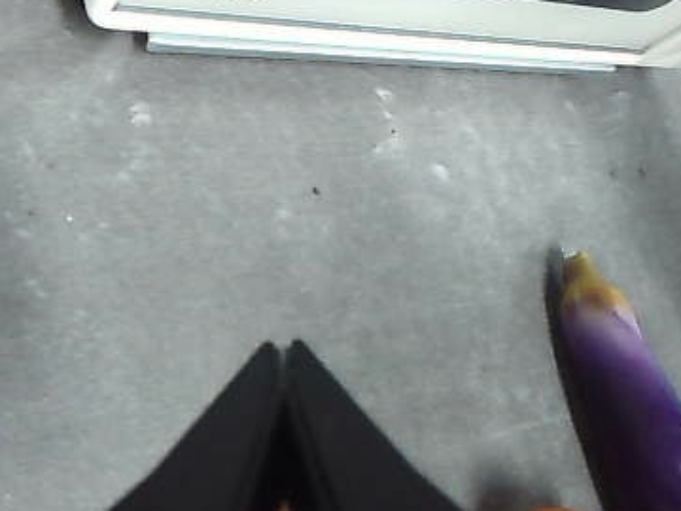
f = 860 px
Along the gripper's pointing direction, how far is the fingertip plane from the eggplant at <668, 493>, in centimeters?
17cm
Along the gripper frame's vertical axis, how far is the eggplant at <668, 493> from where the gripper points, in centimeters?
18cm down
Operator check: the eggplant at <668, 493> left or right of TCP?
Right
